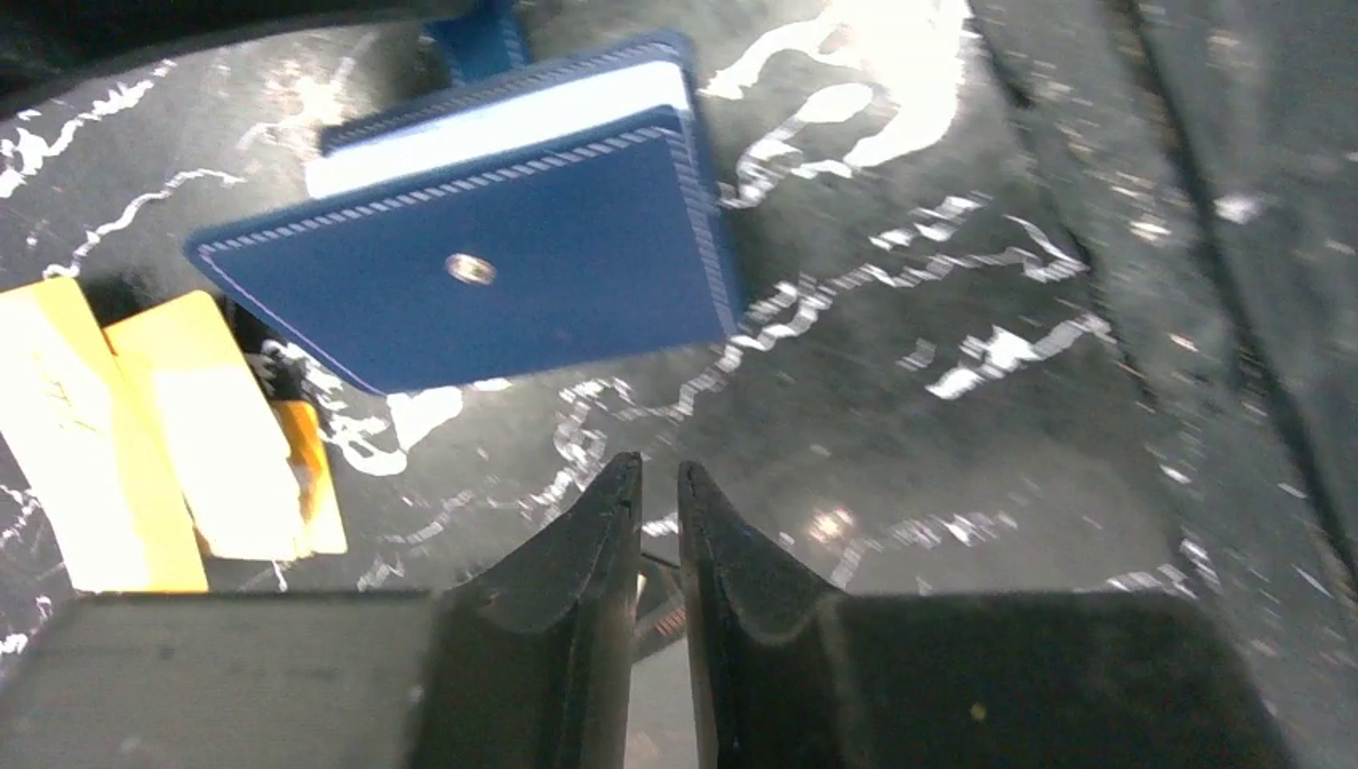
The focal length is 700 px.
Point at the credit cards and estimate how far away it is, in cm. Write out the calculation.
Position in the image: (208, 434)
Edges: (161, 306), (274, 559)
Size in pixels = sqrt((274 - 161)^2 + (559 - 306)^2) = 277 px
True size ≈ 8.9 cm
Depth = focal length * true size / size in pixels = 700 * 8.9 / 277 = 22.5 cm
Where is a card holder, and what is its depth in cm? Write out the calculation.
Position in the image: (530, 273)
Edges: (217, 283), (711, 181)
Size in pixels = sqrt((711 - 217)^2 + (283 - 181)^2) = 504 px
True size ≈ 10.5 cm
Depth = focal length * true size / size in pixels = 700 * 10.5 / 504 = 14.6 cm
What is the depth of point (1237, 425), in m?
0.192
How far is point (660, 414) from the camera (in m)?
0.204
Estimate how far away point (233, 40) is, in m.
0.118
